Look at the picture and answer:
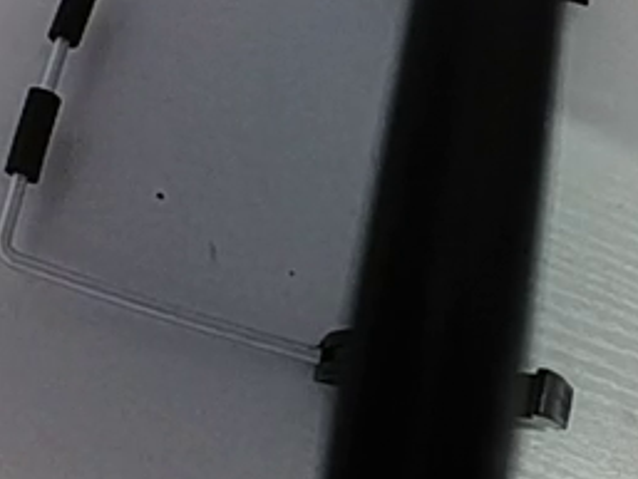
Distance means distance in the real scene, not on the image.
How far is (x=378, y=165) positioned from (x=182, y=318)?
79mm

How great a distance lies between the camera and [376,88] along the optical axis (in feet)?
0.915

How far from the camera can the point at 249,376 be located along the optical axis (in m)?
0.244

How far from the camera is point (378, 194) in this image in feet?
0.872

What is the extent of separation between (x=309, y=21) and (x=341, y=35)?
0.012 m

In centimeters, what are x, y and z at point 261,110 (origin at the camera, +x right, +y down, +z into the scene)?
(-1.9, -4.1, 27.1)

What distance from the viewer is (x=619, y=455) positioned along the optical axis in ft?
0.819

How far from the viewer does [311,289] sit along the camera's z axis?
0.255 metres

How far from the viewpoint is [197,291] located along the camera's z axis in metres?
0.250

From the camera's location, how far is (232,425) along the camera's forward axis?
0.239 m

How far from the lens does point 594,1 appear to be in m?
0.303

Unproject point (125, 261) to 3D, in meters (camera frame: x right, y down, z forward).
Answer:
(-0.058, 0.007, 0.250)

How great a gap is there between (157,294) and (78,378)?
0.034m

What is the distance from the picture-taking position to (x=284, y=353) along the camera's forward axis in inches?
9.75

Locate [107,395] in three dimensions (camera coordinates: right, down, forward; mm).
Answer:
(-61, 45, 238)

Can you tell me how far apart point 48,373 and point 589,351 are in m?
0.167

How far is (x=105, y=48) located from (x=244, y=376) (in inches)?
4.58

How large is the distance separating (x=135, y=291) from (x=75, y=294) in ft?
0.059
